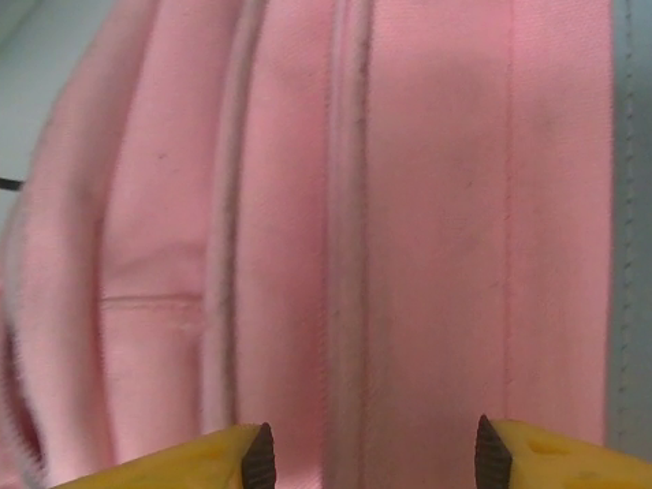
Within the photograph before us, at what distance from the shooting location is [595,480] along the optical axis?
0.222ft

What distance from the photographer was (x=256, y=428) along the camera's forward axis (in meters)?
0.09

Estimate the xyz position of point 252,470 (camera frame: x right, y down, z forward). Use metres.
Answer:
(-0.011, 0.034, 0.082)

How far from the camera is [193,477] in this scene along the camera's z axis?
73 millimetres

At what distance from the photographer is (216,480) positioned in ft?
0.23

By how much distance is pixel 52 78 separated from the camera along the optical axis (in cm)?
20.0

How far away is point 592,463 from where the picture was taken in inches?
2.77

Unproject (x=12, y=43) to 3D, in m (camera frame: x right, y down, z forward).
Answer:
(-0.114, -0.074, 0.204)

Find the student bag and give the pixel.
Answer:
(444,191)

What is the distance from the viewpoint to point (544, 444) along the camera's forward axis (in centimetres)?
7.7

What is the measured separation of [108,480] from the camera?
0.07 m
